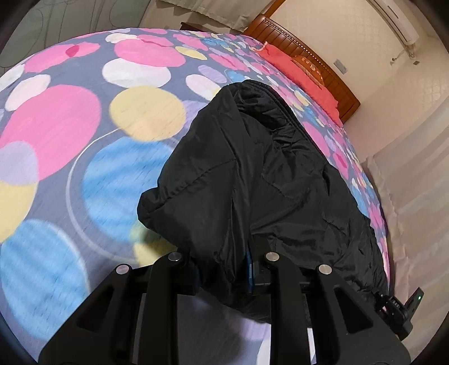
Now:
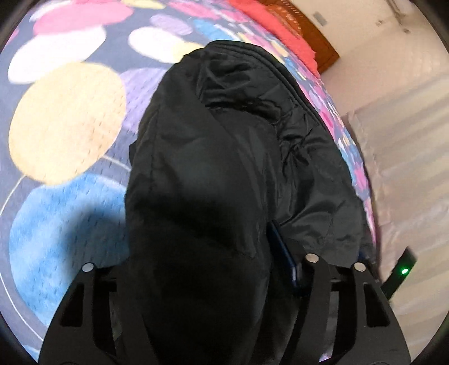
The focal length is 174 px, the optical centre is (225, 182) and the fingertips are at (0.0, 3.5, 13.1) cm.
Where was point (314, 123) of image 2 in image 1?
[302, 138]
